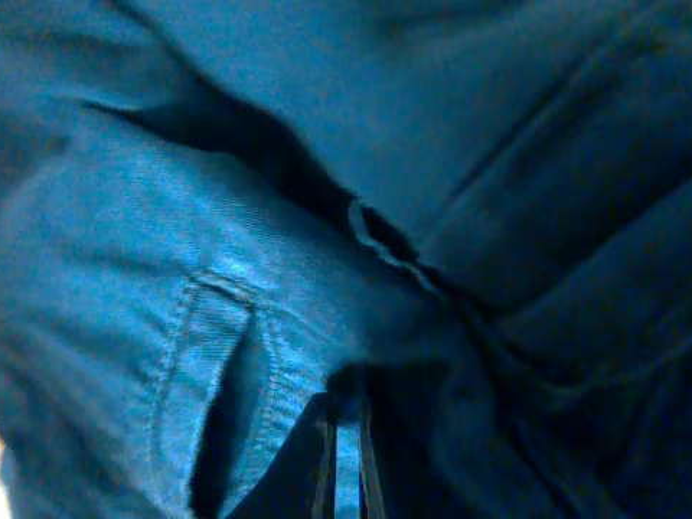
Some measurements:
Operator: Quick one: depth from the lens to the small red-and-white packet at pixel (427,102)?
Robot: The camera can't see the small red-and-white packet from here.
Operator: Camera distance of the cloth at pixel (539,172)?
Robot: Roughly 0.089m.
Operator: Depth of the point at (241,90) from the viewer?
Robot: About 0.116m.
